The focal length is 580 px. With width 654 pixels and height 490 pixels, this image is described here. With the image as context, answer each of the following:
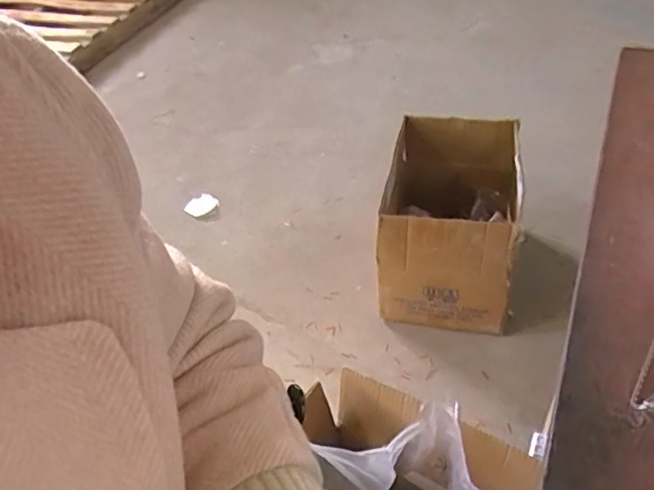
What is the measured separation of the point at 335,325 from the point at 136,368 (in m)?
1.111

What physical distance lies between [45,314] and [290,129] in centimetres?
175.8

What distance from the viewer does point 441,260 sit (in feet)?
3.706

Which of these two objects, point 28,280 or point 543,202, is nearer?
point 28,280

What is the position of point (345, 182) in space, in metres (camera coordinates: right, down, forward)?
(0.054, -0.186, 1.728)

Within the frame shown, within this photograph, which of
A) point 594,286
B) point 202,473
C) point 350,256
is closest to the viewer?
point 202,473

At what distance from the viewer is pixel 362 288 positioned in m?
1.391

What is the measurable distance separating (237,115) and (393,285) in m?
1.093

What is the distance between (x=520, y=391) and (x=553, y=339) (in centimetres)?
13.0

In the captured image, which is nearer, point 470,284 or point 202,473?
point 202,473

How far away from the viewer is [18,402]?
20.3 centimetres

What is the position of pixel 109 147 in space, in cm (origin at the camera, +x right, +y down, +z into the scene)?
(-9.7, -4.4, 25.8)

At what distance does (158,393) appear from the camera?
0.254 meters

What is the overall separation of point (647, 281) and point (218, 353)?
0.310m

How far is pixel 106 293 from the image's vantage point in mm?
242

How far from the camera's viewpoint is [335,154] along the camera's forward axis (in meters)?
1.816

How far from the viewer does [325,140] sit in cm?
186.4

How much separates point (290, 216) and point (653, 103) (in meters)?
1.110

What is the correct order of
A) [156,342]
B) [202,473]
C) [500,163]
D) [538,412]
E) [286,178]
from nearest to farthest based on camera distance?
1. [156,342]
2. [202,473]
3. [538,412]
4. [500,163]
5. [286,178]

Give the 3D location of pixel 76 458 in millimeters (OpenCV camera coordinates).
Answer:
(-94, 80, 217)

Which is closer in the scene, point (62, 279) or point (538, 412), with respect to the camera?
point (62, 279)

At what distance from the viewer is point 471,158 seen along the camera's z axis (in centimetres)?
137.6

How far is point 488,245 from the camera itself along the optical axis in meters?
1.090
